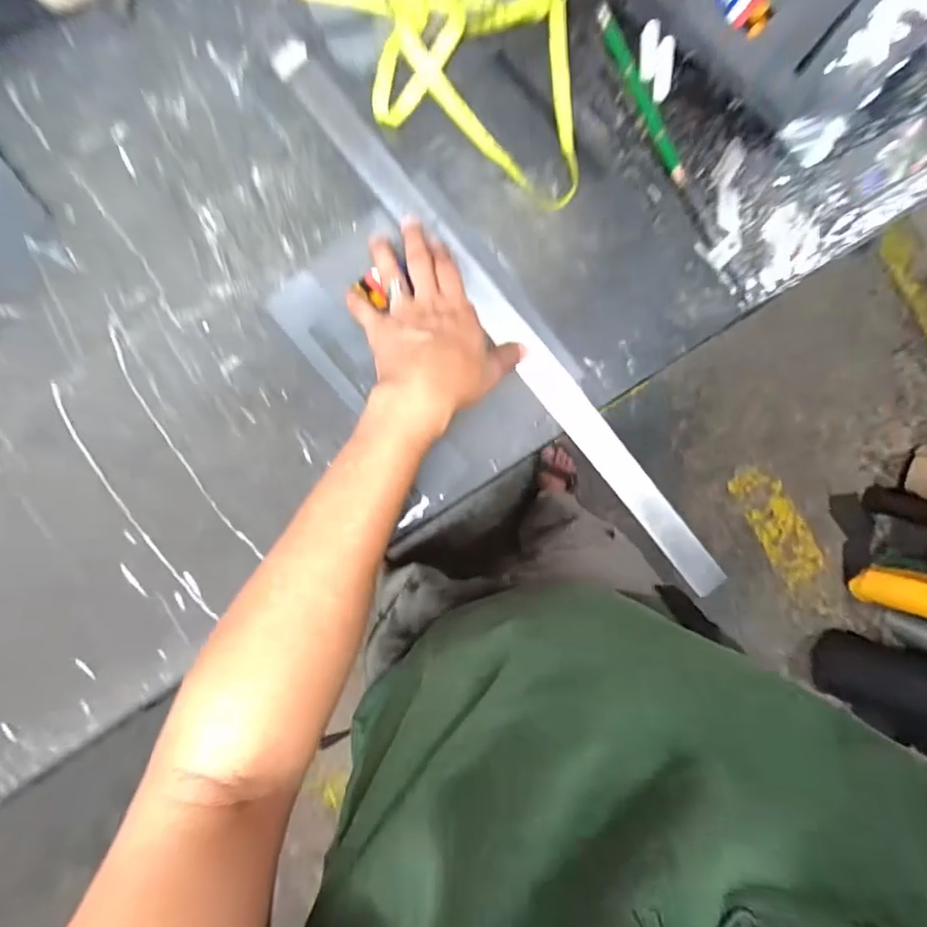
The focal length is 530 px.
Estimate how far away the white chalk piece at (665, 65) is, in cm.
46.5
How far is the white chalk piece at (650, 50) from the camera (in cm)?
46.6
